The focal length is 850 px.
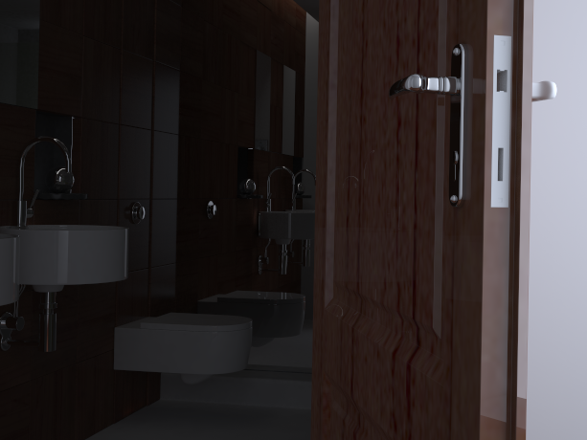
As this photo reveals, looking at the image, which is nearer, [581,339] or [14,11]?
[581,339]

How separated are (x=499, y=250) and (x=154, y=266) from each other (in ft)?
11.4

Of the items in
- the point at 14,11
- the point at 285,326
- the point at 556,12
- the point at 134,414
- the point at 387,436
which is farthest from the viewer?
the point at 285,326

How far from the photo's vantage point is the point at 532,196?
1.29 m

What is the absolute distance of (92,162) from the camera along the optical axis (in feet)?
11.3

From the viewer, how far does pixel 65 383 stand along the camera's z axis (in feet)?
10.9

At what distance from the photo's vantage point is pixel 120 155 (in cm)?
367

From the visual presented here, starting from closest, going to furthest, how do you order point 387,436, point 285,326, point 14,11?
1. point 387,436
2. point 14,11
3. point 285,326

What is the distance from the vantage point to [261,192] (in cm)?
415

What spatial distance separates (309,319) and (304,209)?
529mm

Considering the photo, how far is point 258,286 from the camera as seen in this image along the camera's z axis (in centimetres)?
417

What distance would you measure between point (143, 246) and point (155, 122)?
1.88 feet

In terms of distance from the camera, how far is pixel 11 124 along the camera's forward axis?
2916mm

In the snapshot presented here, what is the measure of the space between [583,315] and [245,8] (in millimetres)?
3178

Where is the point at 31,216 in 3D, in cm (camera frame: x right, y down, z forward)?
(-88, -1, 294)

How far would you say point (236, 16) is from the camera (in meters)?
4.16

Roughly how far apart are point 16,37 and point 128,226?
1.09m

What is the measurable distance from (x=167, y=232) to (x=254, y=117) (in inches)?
27.5

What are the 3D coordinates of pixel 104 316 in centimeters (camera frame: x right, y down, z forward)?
(-77, 39, 360)

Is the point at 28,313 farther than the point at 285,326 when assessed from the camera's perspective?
No

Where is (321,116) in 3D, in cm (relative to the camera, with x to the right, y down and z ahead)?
(4, -16, 129)

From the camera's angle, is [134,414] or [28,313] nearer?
[28,313]

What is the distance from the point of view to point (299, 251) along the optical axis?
162 inches
